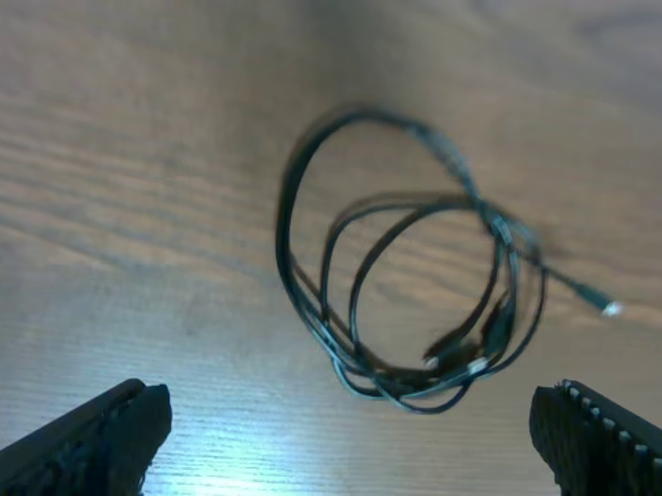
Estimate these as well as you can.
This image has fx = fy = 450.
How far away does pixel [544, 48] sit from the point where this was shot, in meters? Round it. 0.36 meters
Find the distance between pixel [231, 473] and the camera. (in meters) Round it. 0.29 meters
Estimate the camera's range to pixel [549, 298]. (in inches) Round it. 14 inches
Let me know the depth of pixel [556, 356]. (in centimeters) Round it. 35 centimeters
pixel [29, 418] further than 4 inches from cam yes
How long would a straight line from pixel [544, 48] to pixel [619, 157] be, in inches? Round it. 4 inches
